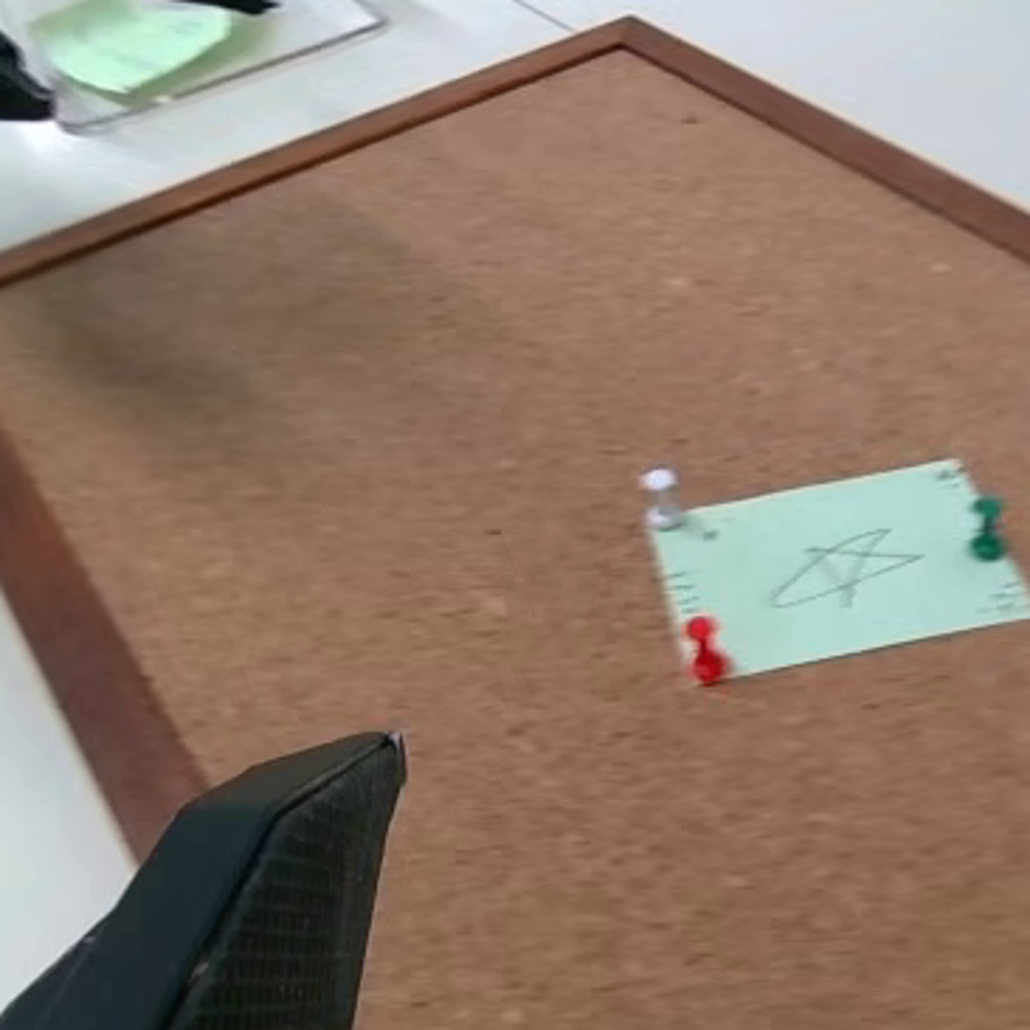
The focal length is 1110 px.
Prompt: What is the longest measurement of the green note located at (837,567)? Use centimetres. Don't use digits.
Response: eight centimetres

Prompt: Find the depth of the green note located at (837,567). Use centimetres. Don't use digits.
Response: twenty-five centimetres

